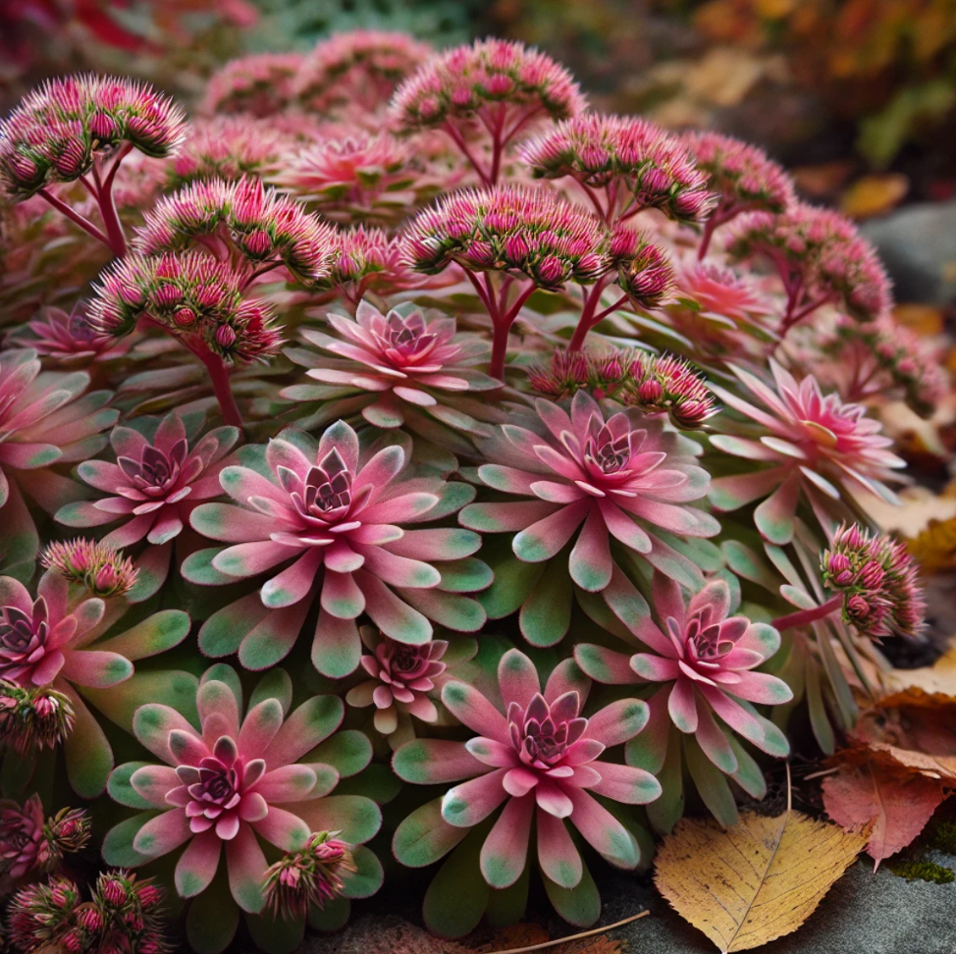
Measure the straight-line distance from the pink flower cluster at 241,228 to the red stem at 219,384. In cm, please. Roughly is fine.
The red stem at 219,384 lies at a distance from the pink flower cluster at 241,228 of about 6 cm.

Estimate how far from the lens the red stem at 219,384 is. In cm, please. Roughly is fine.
The depth at the red stem at 219,384 is 48 cm.

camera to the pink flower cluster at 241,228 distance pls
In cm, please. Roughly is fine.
Measured from the camera, the pink flower cluster at 241,228 is 45 cm away.

